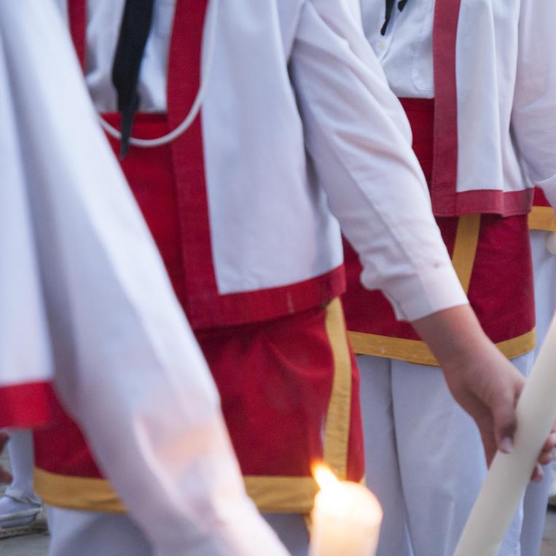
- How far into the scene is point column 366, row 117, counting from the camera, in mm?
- 2075 millimeters
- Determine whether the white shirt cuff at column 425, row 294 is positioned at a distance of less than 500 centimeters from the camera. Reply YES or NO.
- YES
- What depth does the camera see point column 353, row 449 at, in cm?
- 212.2 centimeters
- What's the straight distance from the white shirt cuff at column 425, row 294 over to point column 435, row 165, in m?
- 0.573 meters
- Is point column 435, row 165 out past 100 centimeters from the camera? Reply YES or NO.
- YES
